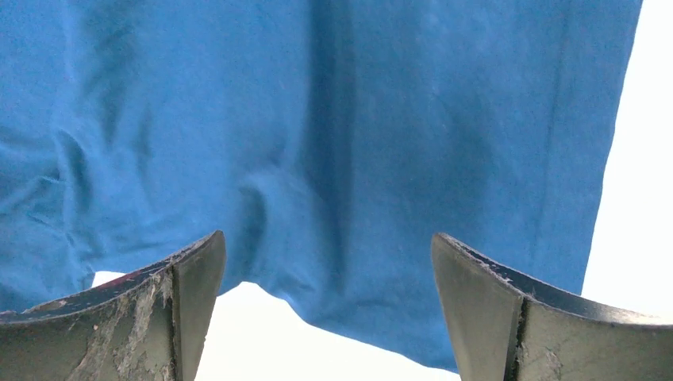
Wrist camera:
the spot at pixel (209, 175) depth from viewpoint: 23.2 centimeters.
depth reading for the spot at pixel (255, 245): 23.2 centimeters.
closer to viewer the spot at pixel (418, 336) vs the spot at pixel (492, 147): The spot at pixel (492, 147).
